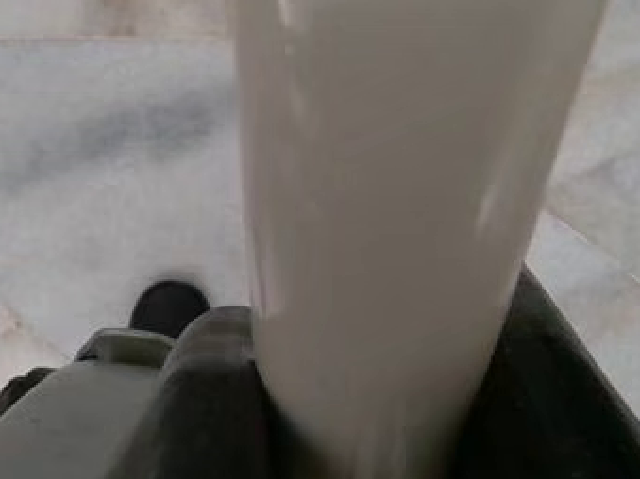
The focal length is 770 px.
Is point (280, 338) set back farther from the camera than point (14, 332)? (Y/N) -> N
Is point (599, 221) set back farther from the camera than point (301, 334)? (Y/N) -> Y
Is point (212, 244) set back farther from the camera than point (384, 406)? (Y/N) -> Y
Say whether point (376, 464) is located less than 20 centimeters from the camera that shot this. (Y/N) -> Y
